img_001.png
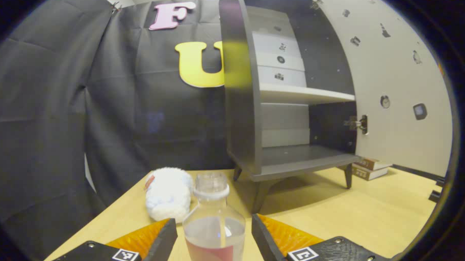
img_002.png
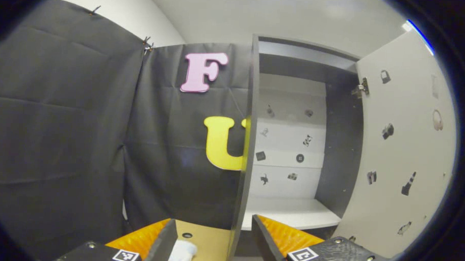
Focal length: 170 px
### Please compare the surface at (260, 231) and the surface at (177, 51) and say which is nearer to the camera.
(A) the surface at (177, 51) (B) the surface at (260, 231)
(B)

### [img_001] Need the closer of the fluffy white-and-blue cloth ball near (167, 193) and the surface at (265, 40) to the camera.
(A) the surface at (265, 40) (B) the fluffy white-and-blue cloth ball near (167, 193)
(B)

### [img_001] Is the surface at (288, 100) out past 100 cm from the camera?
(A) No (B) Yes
(A)

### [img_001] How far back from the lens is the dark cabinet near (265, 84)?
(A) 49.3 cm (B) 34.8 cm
(B)

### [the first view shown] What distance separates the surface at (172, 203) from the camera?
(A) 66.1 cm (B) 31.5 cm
(B)

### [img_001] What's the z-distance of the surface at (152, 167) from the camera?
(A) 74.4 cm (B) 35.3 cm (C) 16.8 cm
(A)

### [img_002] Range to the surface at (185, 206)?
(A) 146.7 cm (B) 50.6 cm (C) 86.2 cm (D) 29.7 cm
(C)

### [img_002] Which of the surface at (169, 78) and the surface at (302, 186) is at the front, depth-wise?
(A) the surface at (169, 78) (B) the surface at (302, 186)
(B)

